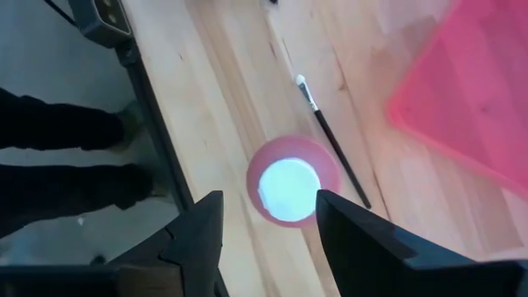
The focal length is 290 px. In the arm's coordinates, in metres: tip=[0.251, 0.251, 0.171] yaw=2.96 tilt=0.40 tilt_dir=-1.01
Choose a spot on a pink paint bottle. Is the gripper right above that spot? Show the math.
Pink paint bottle: at (290, 182)
Where the gripper would land: (283, 195)
Gap right in the image ≈ 0.003 m
Gap up in the image ≈ 0.006 m
Image right, in the arm's axes = (cos(yaw), sin(yaw)) = (cos(2.96), sin(2.96)) = (-0.984, 0.181)
Image up, in the arm's axes = (-sin(yaw), cos(yaw)) = (-0.181, -0.984)
Move = gap right * image right + gap up * image up = 0.003 * (-0.984, 0.181) + 0.006 * (-0.181, -0.984) = (-0.004, -0.005) m
New position = tip + move = (0.251, 0.251) + (-0.004, -0.005) = (0.247, 0.246) m
Distance to move = sqrt((-0.004)^2 + (-0.005)^2) = 0.006 m
Lined up (within 0.02 m)? 0.006 < 0.02, so yes
